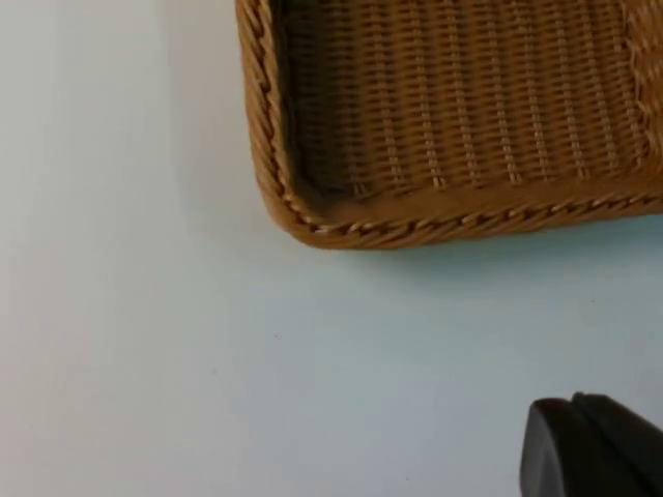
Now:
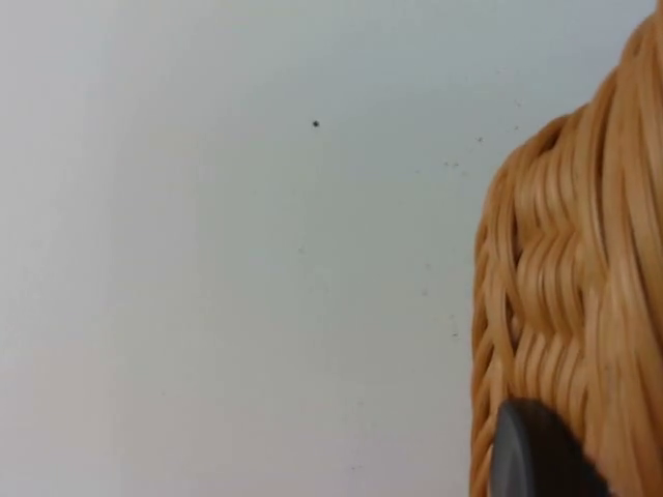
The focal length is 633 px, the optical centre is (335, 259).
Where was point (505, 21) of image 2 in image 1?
out of view
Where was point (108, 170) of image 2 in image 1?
out of view
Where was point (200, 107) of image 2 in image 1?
out of view
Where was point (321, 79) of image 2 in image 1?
out of view
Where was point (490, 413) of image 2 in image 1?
moved
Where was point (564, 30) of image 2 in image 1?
out of view
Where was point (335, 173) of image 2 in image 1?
out of view
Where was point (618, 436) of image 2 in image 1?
on the gripper
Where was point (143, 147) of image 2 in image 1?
out of view
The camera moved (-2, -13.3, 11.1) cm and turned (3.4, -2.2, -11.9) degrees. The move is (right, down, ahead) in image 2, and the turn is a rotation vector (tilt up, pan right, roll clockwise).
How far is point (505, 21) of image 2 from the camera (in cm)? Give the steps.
In image 1: out of view, so can't triangulate
Estimated depth ≈ 30.8 cm
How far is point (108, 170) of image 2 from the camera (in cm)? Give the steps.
In image 1: out of view, so can't triangulate
Estimated depth ≈ 24.2 cm
